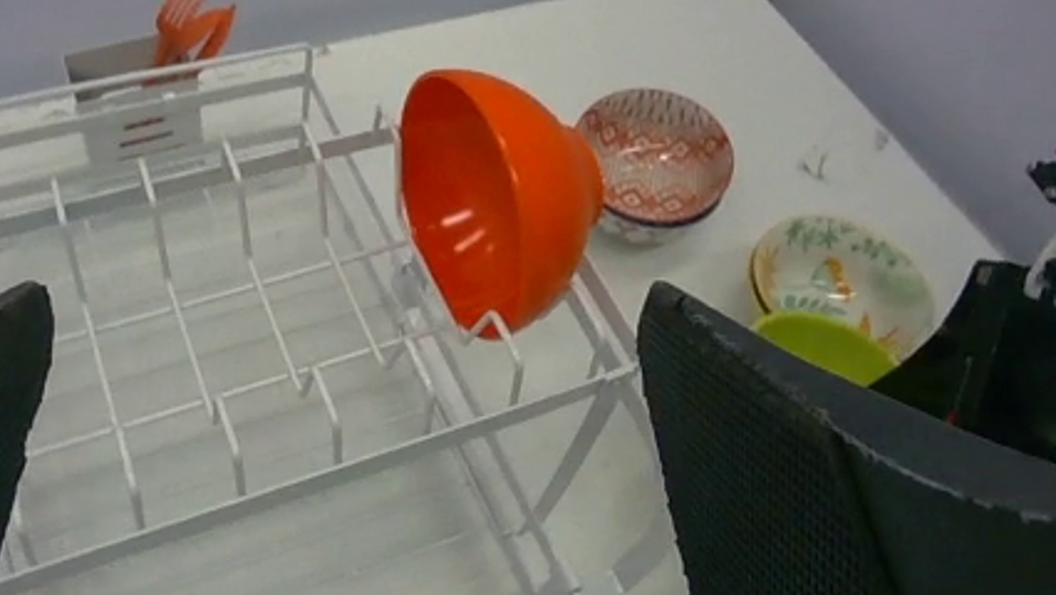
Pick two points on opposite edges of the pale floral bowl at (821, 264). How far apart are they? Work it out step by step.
True span ≈ 12.4 cm
Edges: (754, 247), (932, 310)
Span in the image = sqrt((932 - 754)^2 + (310 - 247)^2) = 189 px
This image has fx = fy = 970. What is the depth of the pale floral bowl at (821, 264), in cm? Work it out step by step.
Depth = focal length * true span / span in the image = 970 * 12.4 / 189 = 63.6 cm
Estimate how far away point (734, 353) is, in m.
0.11
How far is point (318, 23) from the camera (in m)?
0.87
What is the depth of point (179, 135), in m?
0.68
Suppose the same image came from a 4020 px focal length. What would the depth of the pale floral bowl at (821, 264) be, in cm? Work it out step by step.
Depth = focal length * true span / span in the image = 4020 * 12.4 / 189 = 263.7 cm
